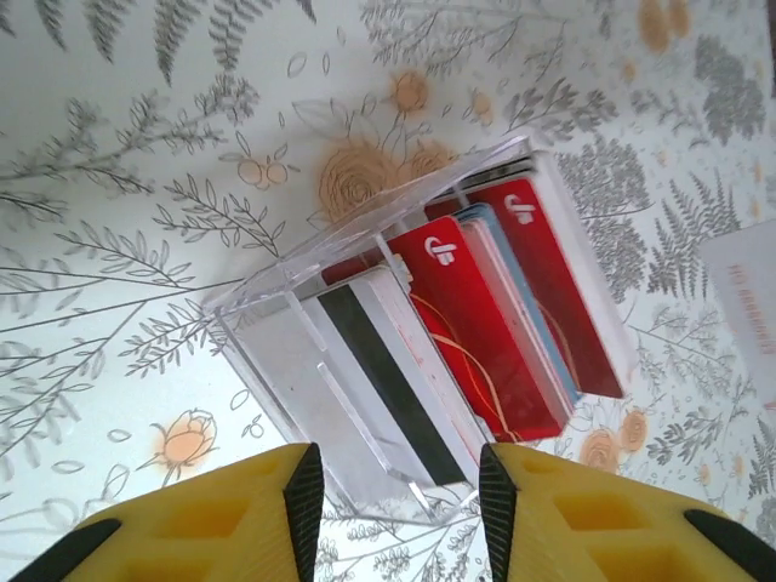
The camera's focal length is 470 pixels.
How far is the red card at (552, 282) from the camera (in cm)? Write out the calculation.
Real size ≈ 8.4 cm
Opposite edges: (496, 184), (619, 397)
Size in pixels = √((619 - 496)² + (397 - 184)²) = 246 px
Distance = focal length × real size / size in pixels = 470 × 8.4 / 246 = 16.0 cm
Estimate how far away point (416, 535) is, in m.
0.21
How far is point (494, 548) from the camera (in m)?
0.08
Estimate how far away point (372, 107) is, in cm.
20.8
